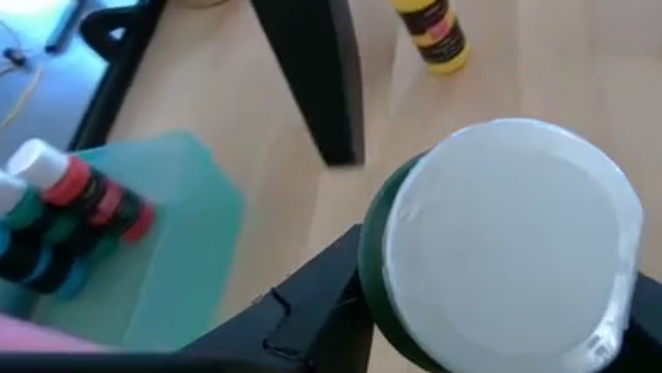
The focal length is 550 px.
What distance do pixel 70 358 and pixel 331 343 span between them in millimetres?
34

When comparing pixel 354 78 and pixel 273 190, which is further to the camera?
pixel 273 190

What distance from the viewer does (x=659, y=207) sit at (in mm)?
261

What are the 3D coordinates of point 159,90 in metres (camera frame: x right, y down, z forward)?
(-0.158, -0.091, 0.533)

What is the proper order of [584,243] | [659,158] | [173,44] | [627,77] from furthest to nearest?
[173,44]
[627,77]
[659,158]
[584,243]

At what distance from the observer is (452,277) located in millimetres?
52

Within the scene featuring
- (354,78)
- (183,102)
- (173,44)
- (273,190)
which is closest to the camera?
(354,78)

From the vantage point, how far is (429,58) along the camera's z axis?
361 mm

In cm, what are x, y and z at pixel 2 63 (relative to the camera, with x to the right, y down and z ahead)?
(-158.6, -60.6, 285.2)

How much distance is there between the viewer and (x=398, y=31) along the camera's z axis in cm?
41.8

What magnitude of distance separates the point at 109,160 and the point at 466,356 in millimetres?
399

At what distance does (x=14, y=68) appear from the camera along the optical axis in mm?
2764

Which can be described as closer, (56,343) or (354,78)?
(354,78)

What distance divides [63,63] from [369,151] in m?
2.542

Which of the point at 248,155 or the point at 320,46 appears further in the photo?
the point at 248,155

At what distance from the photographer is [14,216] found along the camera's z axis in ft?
1.301

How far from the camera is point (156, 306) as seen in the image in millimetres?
321

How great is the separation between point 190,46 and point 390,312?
0.519 m

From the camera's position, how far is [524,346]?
51mm

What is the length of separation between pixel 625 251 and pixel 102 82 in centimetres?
57.2

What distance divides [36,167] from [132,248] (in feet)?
0.317

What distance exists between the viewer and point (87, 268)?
448 mm

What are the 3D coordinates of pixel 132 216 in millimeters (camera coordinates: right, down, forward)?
(-144, 21, 429)
